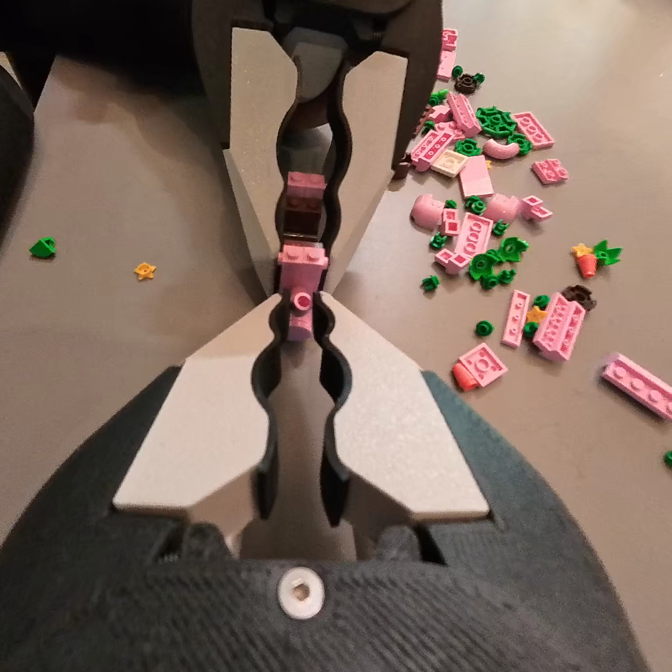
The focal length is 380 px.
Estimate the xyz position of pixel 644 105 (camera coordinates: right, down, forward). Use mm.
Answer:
(221, -168, 296)

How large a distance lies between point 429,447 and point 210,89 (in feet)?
0.470

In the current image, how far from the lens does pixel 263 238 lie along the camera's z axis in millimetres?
156

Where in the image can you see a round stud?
(303, 302)

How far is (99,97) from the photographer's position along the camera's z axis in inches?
9.18

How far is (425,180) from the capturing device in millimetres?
237

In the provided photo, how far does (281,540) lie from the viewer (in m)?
0.145

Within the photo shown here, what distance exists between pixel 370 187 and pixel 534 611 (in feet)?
0.471

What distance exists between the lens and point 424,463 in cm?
7.4

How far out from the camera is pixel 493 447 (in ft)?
0.256

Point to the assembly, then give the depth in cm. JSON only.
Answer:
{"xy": [302, 262], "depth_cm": 14.5}

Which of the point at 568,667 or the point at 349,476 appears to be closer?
the point at 568,667

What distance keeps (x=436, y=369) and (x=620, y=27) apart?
14.70 inches

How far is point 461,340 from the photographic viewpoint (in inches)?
7.57

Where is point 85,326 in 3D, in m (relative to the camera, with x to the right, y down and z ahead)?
(-0.118, -0.005, 0.169)

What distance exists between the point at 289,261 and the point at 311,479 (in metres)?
0.088

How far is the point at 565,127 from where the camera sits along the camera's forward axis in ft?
0.902
